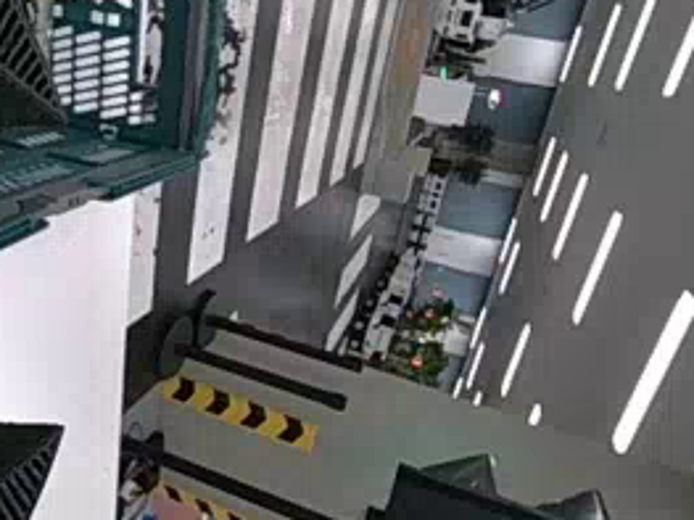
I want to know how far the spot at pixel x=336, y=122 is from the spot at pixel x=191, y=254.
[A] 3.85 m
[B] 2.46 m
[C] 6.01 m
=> B
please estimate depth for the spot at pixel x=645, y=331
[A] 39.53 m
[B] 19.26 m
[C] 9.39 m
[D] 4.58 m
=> D
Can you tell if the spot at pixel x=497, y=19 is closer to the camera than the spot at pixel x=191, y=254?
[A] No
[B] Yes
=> A
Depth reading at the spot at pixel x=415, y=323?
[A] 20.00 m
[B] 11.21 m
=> B
